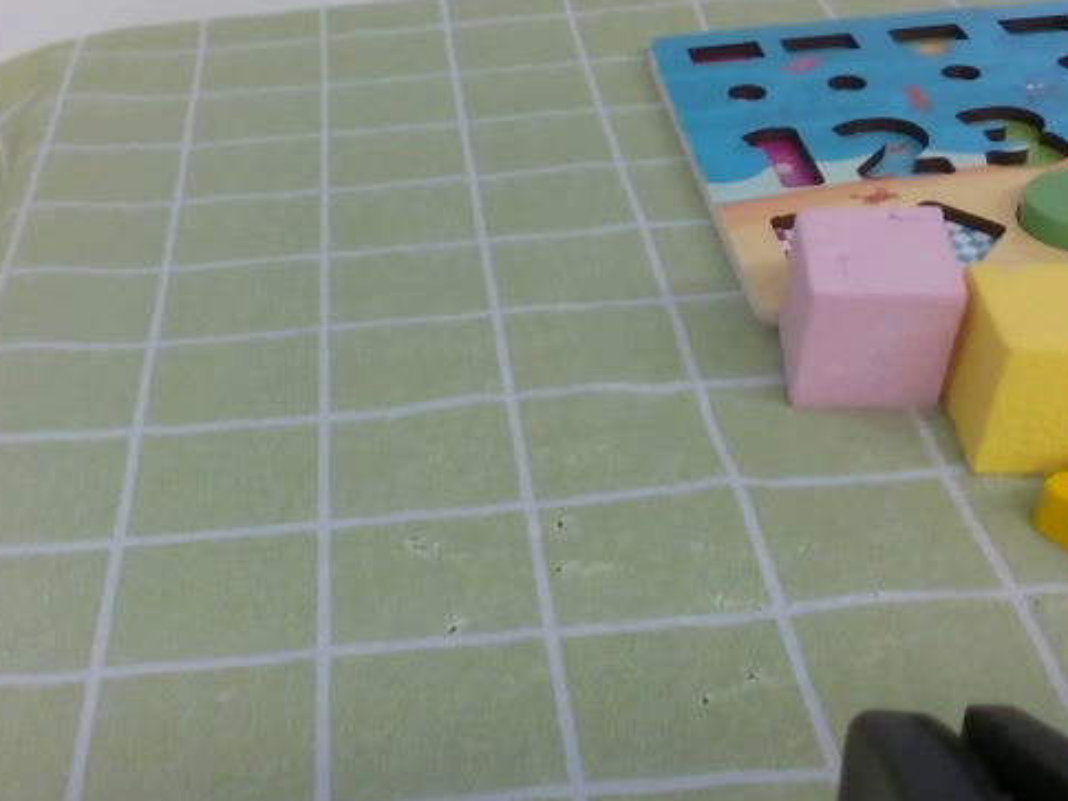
- the pink cube at pixel column 868, row 305 ↔ the yellow cube at pixel column 1049, row 362 distance: 4.2 cm.
- the pink cube at pixel column 868, row 305 width, estimated: 4.4 cm.
- depth at the pink cube at pixel column 868, row 305: 32.4 cm.
